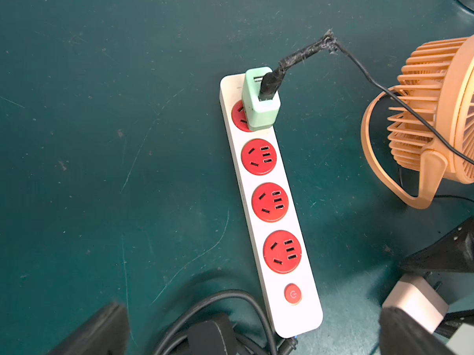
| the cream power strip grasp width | 2 inches |
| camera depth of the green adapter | 9 inches |
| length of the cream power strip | 10 inches |
